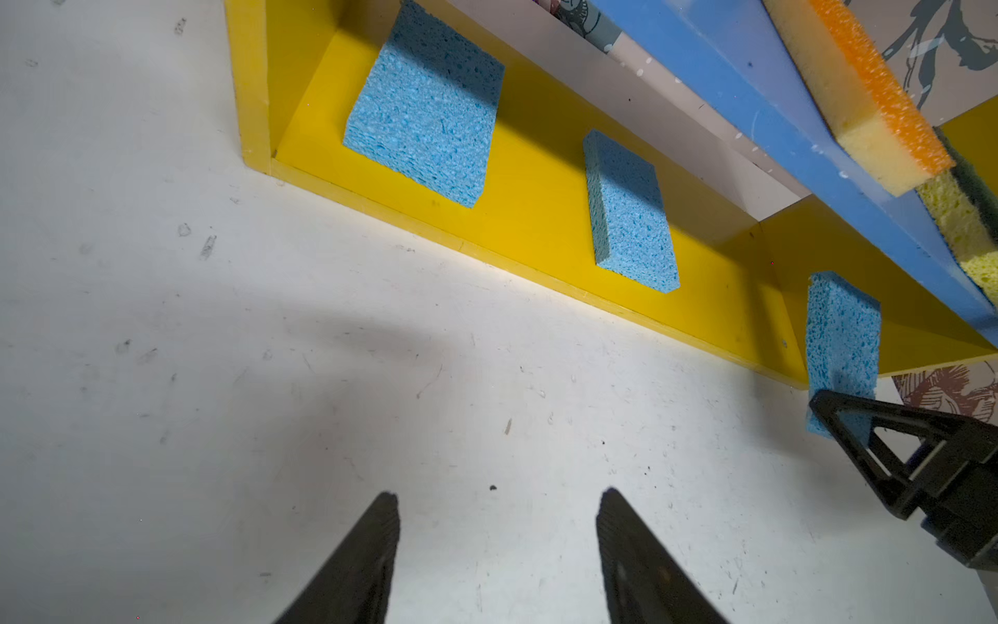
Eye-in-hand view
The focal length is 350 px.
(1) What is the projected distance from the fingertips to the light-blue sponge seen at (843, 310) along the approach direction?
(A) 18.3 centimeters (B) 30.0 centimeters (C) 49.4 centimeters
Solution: A
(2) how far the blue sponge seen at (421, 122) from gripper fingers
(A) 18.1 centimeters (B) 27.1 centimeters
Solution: A
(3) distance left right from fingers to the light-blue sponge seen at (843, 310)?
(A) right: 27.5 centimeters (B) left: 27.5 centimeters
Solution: A
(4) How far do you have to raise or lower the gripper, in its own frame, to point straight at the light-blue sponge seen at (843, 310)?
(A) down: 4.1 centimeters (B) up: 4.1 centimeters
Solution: A
